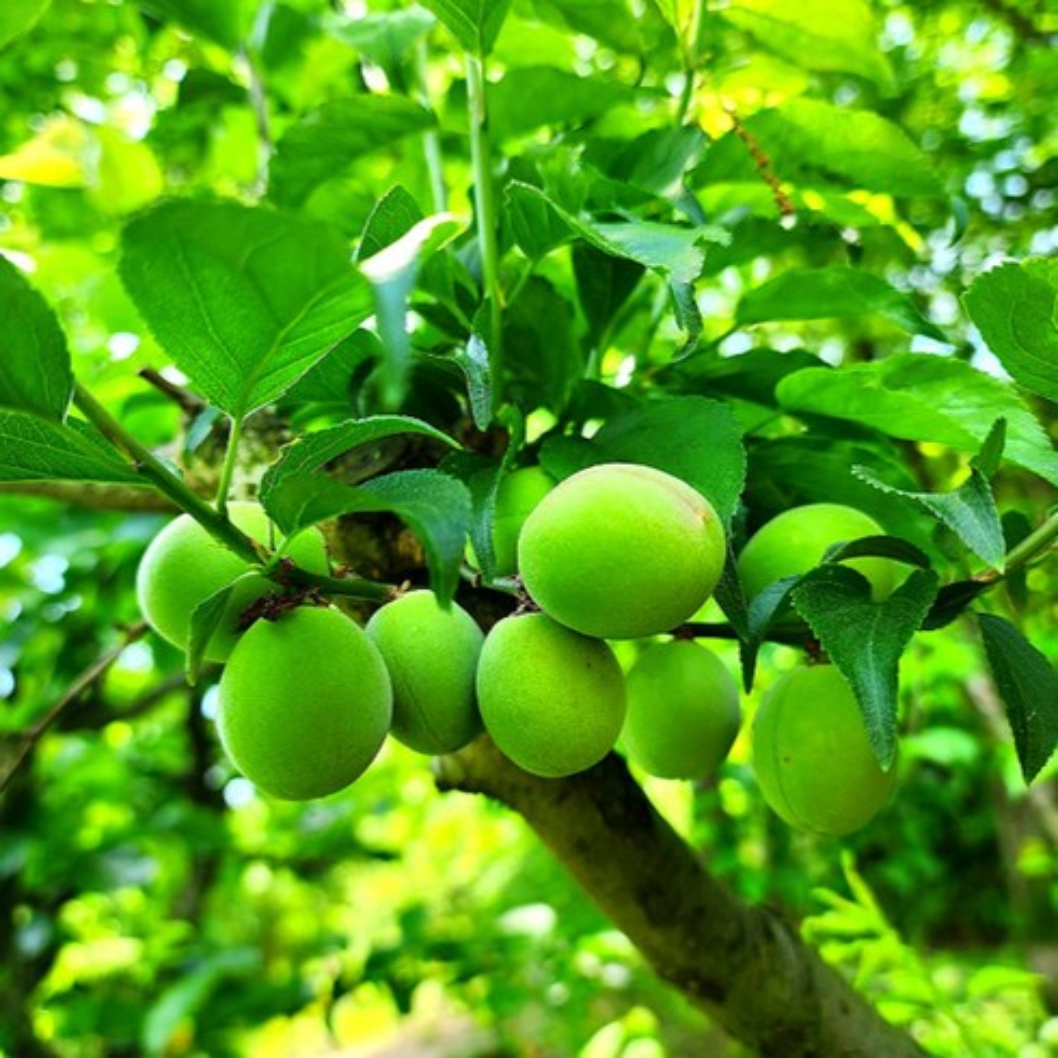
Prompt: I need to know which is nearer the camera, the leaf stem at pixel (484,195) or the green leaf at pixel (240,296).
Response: the green leaf

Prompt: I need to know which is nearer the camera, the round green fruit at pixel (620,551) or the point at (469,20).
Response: the round green fruit at pixel (620,551)

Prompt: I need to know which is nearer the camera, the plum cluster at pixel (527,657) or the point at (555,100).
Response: the plum cluster at pixel (527,657)

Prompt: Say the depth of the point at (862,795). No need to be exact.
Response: 34 cm

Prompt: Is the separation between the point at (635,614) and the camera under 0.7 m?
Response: yes

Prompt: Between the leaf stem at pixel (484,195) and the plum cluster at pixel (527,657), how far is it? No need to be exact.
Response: 11 cm

